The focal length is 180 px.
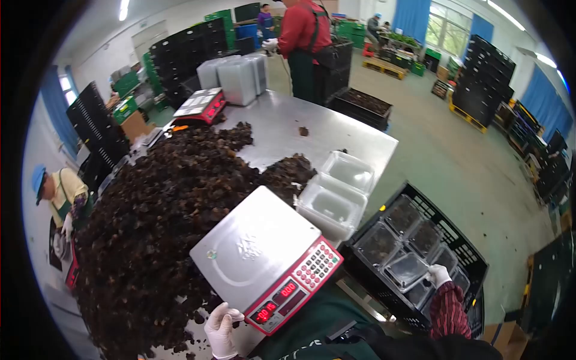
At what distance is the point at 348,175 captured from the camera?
0.599 m

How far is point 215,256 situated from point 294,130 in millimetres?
633

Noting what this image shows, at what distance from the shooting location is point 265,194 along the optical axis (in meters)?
0.506

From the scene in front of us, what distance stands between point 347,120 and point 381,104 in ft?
3.836

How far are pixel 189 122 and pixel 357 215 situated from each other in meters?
1.017

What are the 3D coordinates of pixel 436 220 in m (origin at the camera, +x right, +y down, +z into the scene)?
(0.563, 0.133, 0.634)

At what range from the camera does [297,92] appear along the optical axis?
1.326 meters

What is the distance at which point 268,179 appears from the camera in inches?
23.93

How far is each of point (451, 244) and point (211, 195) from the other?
100.8 centimetres

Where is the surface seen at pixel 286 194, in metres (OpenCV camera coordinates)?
(-0.059, 0.017, 0.613)

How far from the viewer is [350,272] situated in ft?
2.303

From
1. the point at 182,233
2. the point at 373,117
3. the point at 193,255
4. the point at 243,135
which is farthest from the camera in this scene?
the point at 373,117

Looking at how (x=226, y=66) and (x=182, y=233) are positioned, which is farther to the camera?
(x=226, y=66)

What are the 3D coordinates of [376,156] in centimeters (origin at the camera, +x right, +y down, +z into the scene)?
(31.0, -14.0, 74.0)

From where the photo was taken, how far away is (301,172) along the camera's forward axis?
0.667 m

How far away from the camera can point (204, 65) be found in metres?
0.922

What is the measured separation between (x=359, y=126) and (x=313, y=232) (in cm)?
64.9

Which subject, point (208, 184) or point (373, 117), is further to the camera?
point (373, 117)

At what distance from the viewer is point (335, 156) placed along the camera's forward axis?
0.630m

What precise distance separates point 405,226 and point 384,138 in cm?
43.4

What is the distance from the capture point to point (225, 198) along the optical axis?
1.910ft

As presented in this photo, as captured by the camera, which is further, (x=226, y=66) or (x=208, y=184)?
(x=226, y=66)

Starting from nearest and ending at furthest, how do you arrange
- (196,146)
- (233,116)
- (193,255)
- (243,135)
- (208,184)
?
(193,255)
(208,184)
(196,146)
(243,135)
(233,116)
